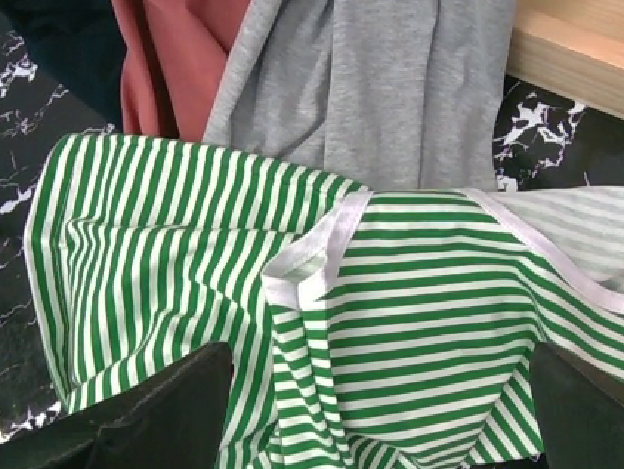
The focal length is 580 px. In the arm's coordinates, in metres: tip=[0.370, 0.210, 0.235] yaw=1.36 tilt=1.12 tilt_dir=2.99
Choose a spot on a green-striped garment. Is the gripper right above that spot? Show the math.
Green-striped garment: pixel (382, 318)
Spot straight below the gripper: (417, 393)
Gap right in the image ≈ -0.017 m
Gap up in the image ≈ 0.038 m
Image right, in the arm's axes = (cos(yaw), sin(yaw)) = (cos(1.36), sin(1.36)) = (0.209, 0.978)
Image up, in the arm's axes = (-sin(yaw), cos(yaw)) = (-0.978, 0.209)
Move = gap right × image right + gap up × image up = -0.017 × (0.209, 0.978) + 0.038 × (-0.978, 0.209) = (-0.041, -0.009) m
New position = tip + move = (0.370, 0.210) + (-0.041, -0.009) = (0.329, 0.201) m
Distance to move = √((-0.041)² + (-0.009)²) = 0.042 m
Lined up (within 0.02 m)? 0.042 ≥ 0.02, so no
